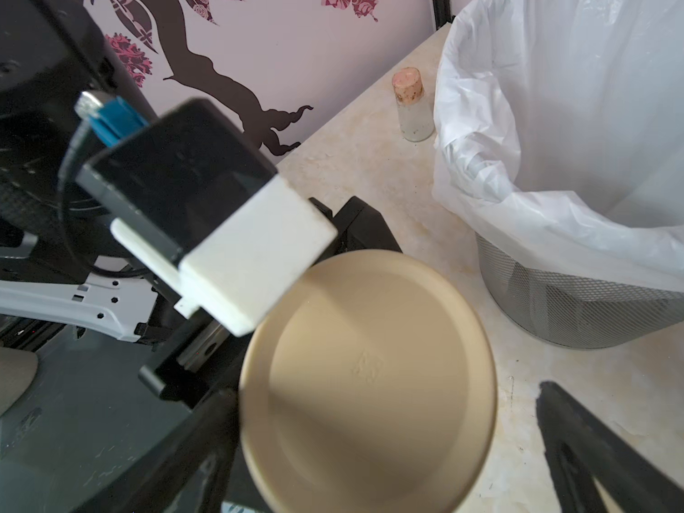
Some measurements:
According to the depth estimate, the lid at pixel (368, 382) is 9.2 cm from the camera.
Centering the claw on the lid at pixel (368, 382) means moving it 0.6 cm left and 0.8 cm up.
